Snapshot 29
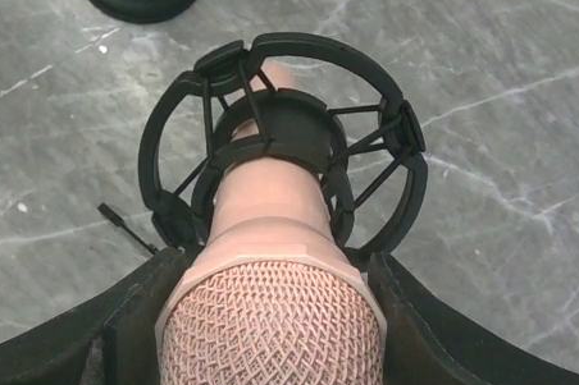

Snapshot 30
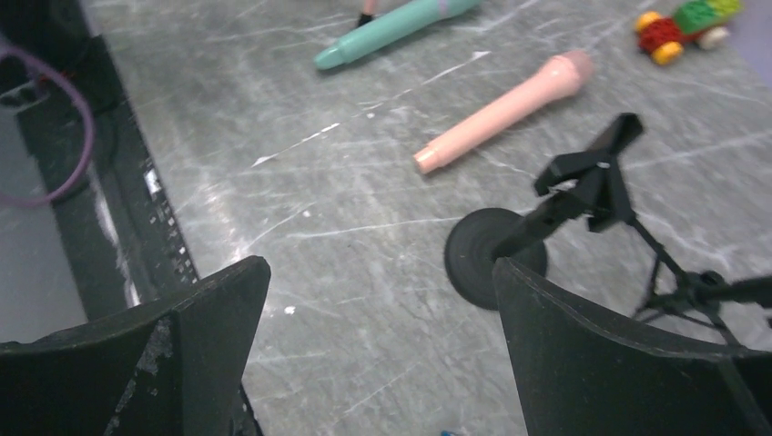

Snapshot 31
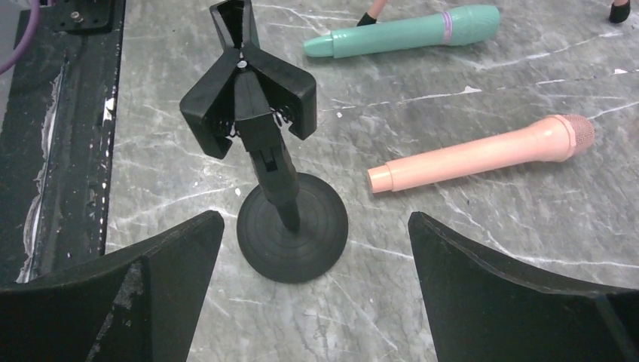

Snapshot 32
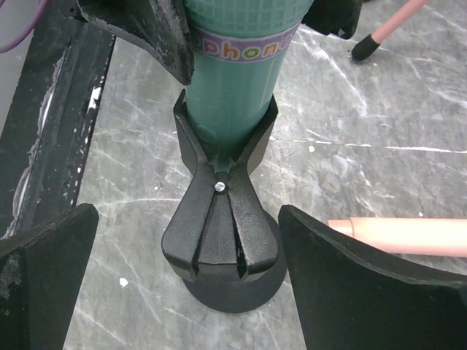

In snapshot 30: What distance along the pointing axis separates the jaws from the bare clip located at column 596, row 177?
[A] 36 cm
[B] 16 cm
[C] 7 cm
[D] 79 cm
[C] 7 cm
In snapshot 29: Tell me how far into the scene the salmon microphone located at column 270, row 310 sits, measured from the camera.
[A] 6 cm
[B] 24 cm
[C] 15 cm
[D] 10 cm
[D] 10 cm
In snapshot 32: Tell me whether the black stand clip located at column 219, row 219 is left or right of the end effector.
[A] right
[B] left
[A] right
